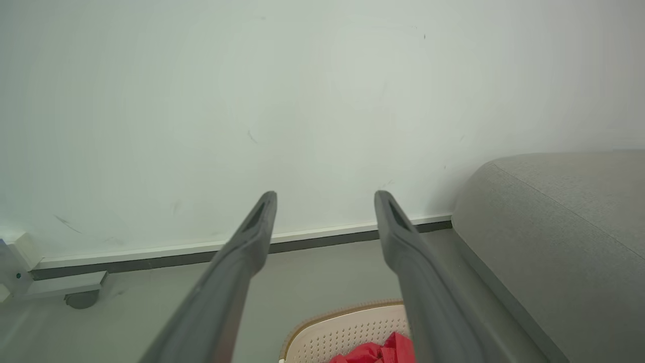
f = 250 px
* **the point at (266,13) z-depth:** 44.6cm
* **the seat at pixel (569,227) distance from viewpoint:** 42.2cm
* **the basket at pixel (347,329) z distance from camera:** 45.0cm
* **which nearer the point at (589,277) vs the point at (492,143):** the point at (589,277)
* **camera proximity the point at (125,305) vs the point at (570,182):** the point at (570,182)
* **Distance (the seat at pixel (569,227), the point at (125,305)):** 93.4cm
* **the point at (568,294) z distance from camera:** 40.6cm
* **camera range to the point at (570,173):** 49.3cm
